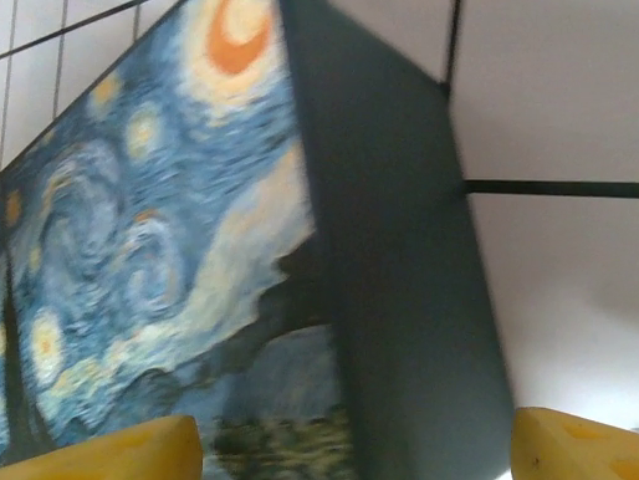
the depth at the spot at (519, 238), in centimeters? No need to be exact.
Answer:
13 cm
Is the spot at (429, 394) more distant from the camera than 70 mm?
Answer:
Yep
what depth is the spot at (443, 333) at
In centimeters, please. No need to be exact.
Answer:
11 cm
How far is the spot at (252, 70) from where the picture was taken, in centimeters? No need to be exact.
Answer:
10 cm
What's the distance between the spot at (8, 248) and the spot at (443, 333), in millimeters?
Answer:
154 mm
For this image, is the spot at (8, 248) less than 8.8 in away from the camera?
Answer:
Yep
